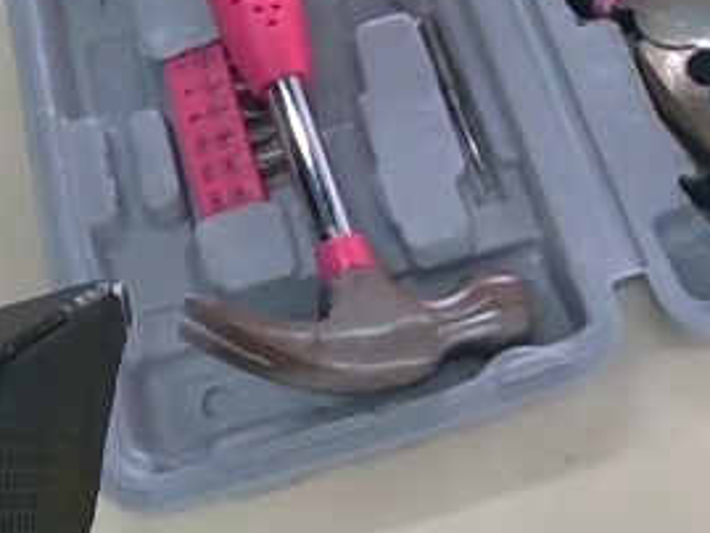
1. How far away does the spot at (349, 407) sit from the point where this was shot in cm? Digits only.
22.1
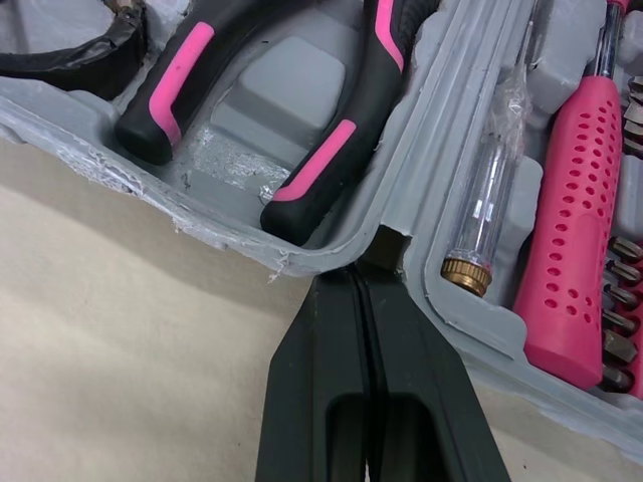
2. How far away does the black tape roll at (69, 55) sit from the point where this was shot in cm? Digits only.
7.8
